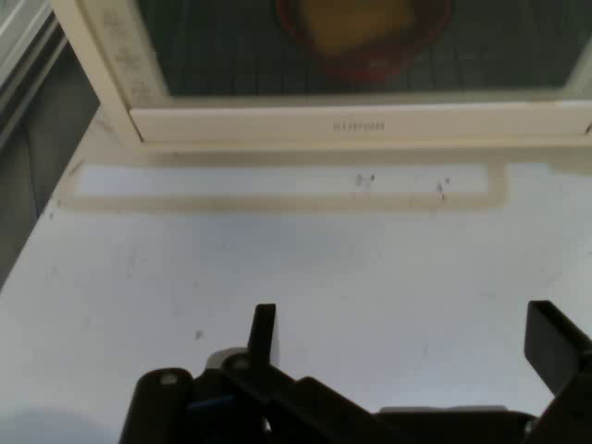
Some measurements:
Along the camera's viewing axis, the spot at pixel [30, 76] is 64.7 centimetres out.
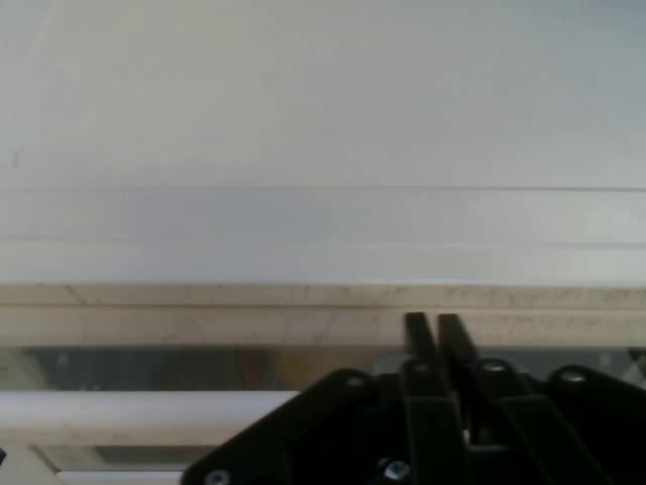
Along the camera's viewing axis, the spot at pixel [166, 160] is 29.7 centimetres out.
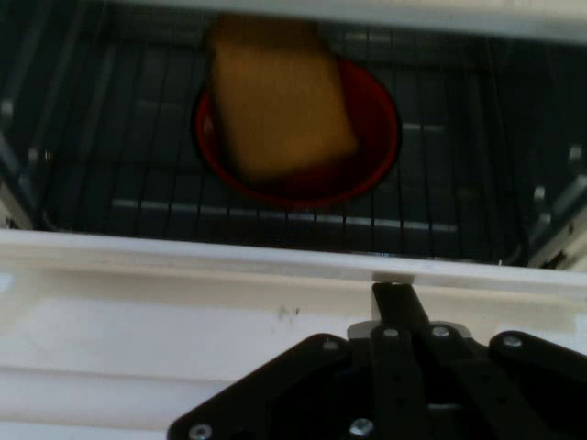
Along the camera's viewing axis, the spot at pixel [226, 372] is 42.5 centimetres out.
